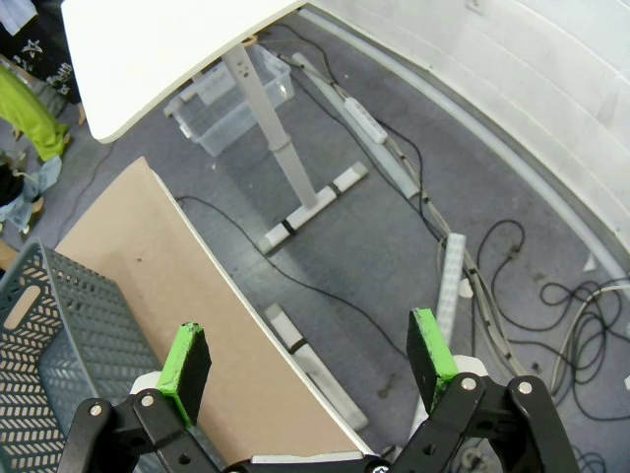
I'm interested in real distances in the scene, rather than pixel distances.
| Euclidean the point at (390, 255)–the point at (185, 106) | 1.24m |
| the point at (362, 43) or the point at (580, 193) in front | the point at (580, 193) |
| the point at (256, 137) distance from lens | 1.55m |
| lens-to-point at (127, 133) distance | 1.78m |
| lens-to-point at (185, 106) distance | 1.64m |
